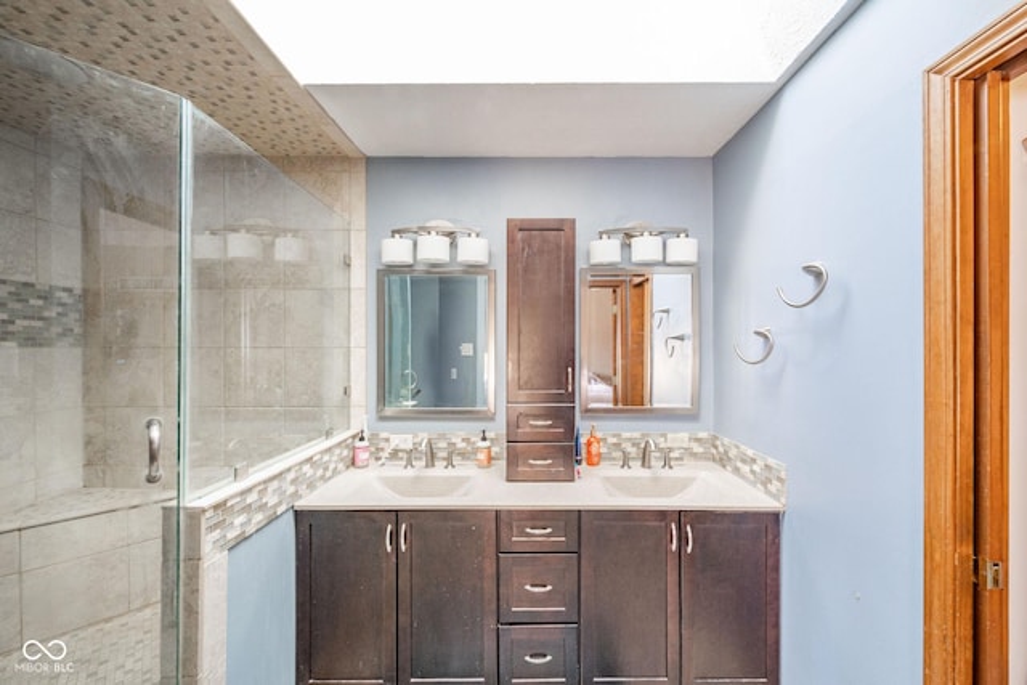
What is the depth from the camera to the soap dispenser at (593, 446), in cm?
217.0
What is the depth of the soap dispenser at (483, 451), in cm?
216.0
